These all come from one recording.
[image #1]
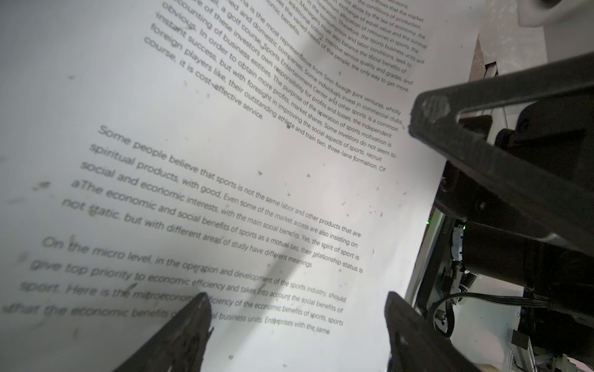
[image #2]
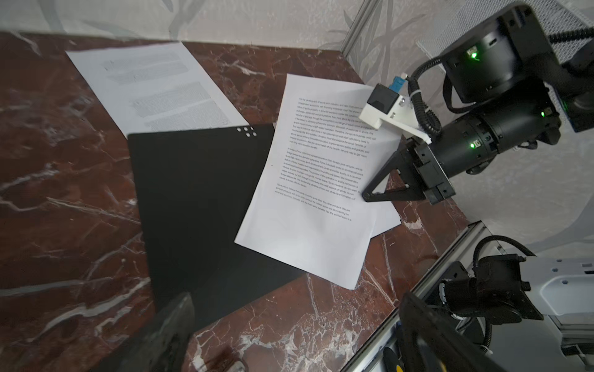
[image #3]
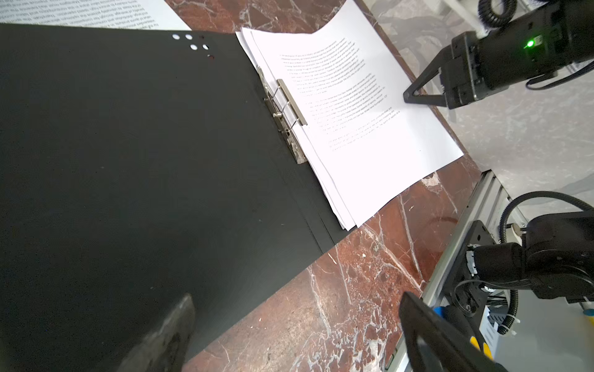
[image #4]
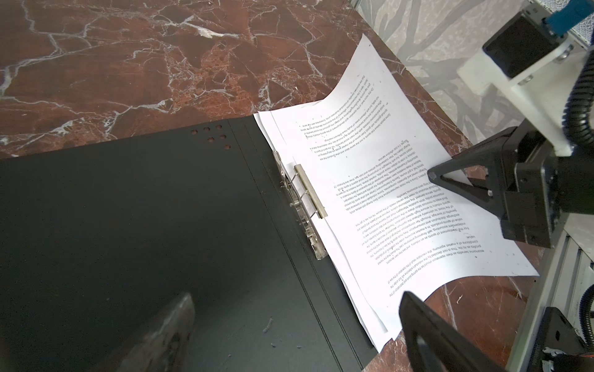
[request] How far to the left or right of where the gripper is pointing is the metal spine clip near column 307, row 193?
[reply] Right by 1.6 cm
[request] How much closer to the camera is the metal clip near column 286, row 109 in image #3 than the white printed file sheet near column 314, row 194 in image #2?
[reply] 7.6 cm
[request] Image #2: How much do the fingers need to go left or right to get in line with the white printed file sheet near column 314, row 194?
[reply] Right by 3.5 cm
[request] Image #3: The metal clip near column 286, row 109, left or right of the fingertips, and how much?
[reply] Left by 0.9 cm
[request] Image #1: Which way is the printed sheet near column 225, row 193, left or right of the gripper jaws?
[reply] Left
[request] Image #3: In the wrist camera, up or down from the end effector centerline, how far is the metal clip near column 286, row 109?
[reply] Up by 4.8 cm
